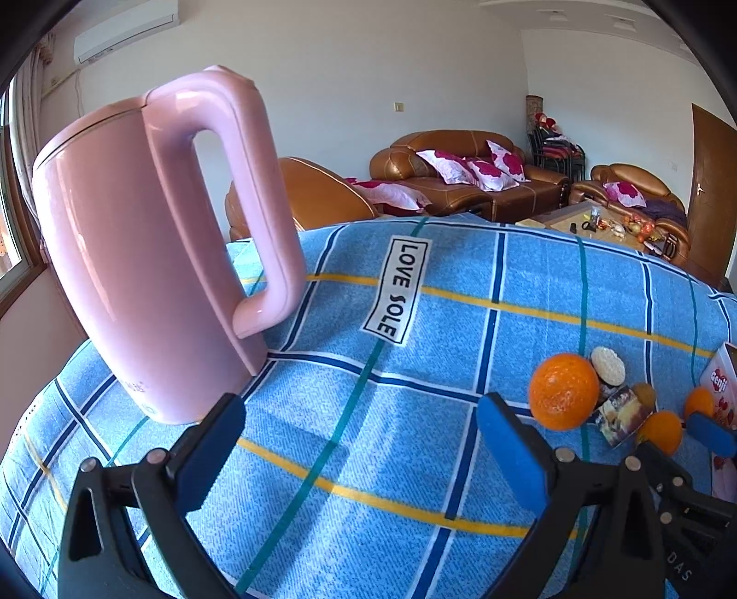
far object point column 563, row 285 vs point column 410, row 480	Point column 563, row 285
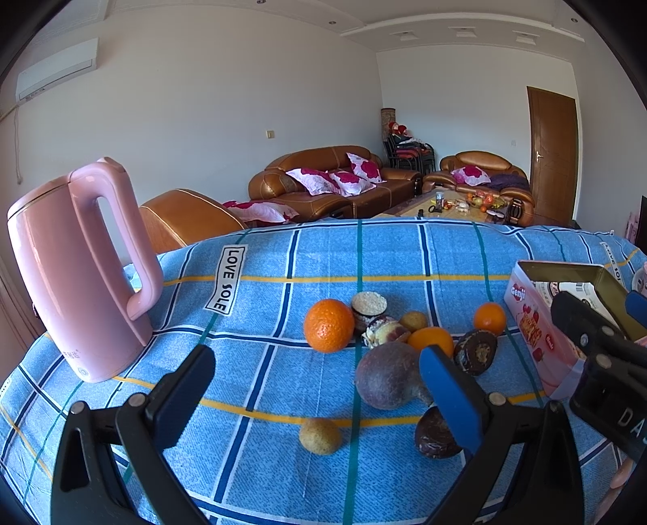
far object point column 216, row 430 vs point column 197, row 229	Point column 197, row 229
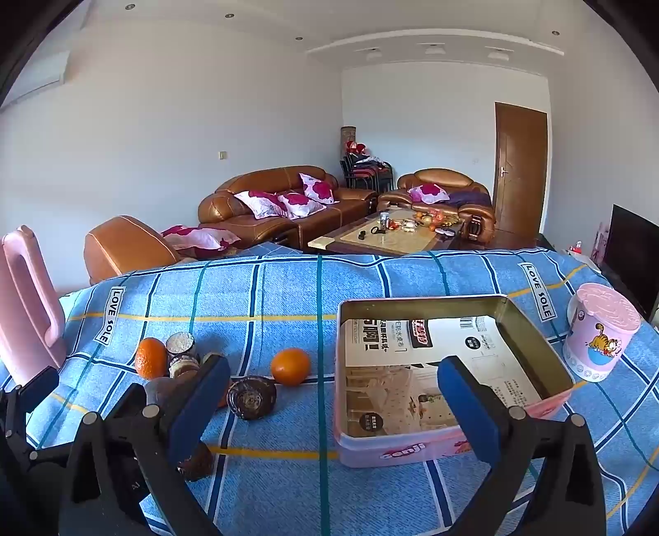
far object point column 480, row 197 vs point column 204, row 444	Point column 480, row 197
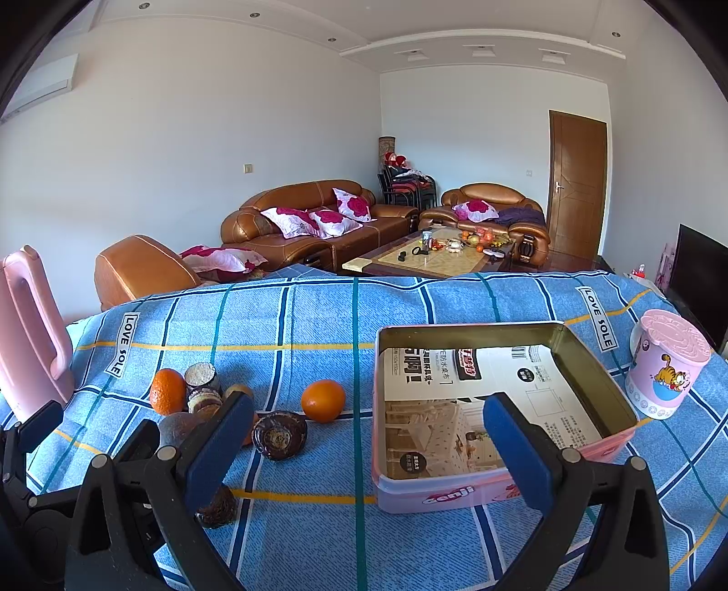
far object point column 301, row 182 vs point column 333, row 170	Point column 333, row 170
